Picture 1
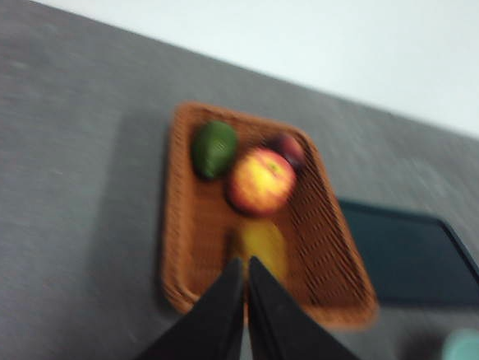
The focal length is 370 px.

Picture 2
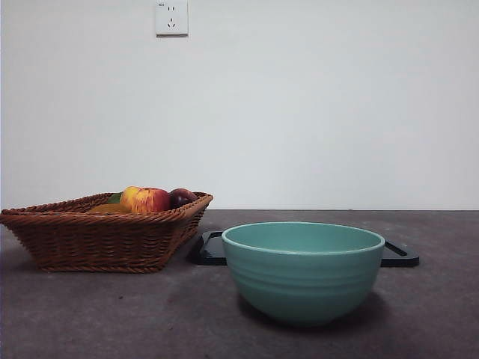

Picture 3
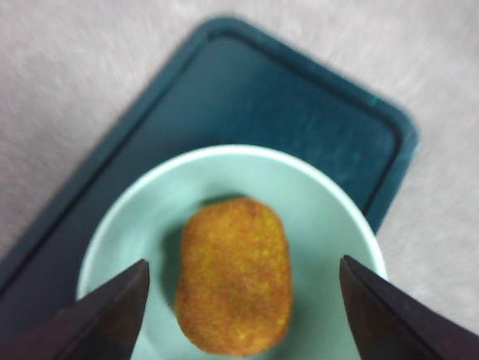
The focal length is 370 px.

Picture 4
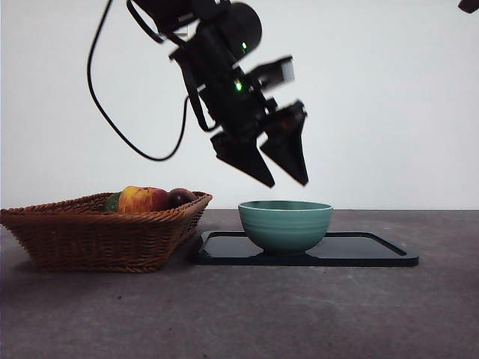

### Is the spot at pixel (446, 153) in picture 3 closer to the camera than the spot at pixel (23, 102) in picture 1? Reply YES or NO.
YES

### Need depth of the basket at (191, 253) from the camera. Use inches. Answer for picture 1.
15 in

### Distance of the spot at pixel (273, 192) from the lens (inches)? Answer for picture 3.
7 in

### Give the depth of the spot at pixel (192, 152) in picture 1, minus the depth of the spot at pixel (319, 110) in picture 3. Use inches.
8 in

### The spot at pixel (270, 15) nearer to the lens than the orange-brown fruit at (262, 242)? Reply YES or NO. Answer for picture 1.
NO

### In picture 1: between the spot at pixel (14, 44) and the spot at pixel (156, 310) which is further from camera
the spot at pixel (14, 44)

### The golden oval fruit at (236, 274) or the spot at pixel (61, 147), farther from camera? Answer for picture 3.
the spot at pixel (61, 147)

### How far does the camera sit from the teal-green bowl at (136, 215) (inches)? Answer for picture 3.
7 in

